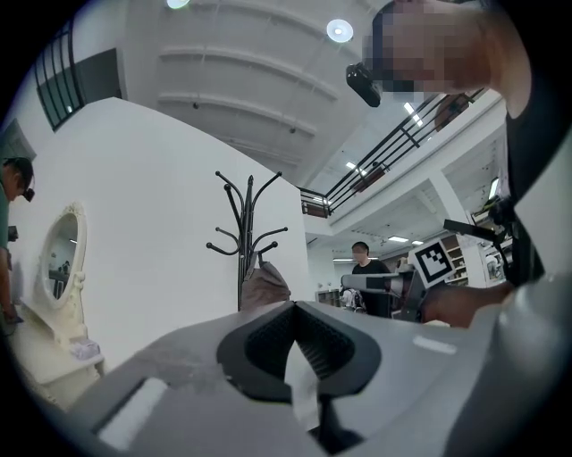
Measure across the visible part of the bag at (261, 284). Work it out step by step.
Real span: about 12.2 cm
Edge pixels: (242, 290), (283, 279)
Apparent span = sqrt((283 - 242)^2 + (290 - 279)^2) = 42 px
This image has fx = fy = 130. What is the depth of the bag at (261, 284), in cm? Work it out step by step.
Distance = focal length * real span / apparent span = 130 * 12.2 / 42 = 37.8 cm
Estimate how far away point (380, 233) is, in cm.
351.1
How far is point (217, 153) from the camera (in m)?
0.936
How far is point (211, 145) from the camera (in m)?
0.945
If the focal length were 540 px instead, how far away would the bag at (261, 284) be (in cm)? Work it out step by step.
Distance = focal length * real span / apparent span = 540 * 12.2 / 42 = 156.9 cm
